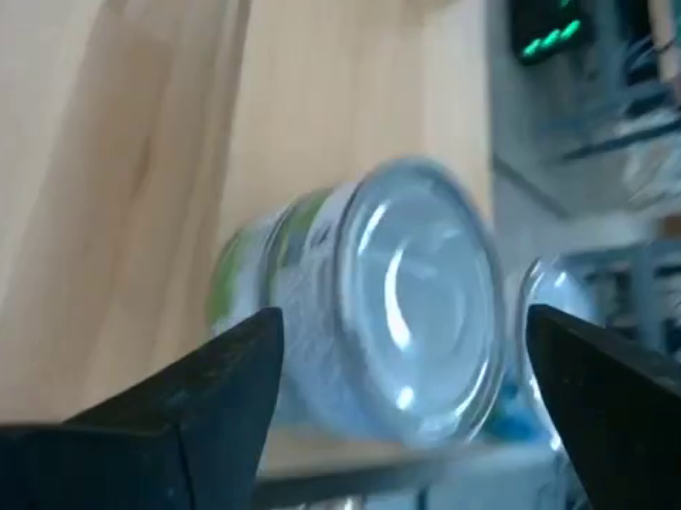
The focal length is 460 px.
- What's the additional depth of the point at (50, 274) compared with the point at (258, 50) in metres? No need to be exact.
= 0.06
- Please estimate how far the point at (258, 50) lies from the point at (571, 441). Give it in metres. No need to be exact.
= 0.18
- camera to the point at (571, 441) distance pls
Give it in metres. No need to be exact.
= 0.08
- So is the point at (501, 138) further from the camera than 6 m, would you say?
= no
